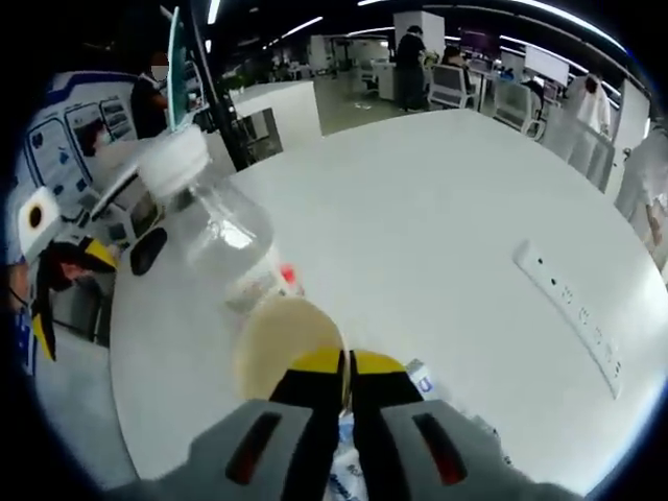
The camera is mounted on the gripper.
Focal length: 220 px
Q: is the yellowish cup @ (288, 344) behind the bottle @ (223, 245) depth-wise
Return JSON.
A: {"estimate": true}
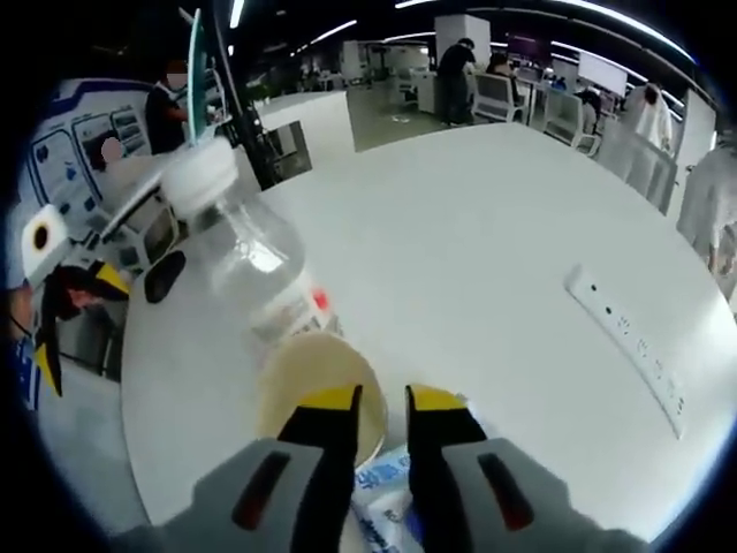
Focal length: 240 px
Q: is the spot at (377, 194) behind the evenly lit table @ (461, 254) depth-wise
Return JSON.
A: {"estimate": true}
